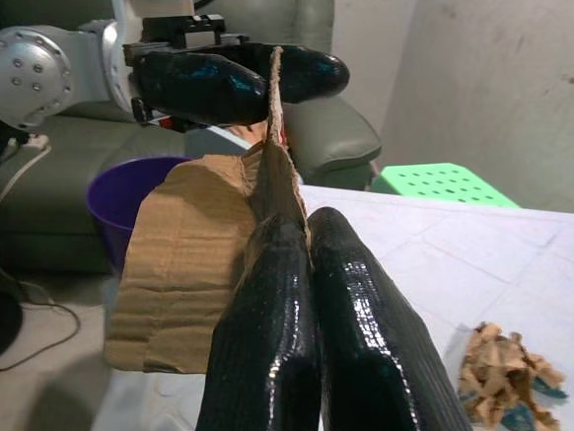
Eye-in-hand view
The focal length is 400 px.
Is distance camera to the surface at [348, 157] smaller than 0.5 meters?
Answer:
nope
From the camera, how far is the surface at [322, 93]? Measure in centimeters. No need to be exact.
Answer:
20
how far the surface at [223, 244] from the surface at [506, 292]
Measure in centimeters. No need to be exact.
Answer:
40
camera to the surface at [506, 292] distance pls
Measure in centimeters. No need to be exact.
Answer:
44
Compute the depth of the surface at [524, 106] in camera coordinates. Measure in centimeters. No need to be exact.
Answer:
104
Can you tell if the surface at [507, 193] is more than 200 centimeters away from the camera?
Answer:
nope
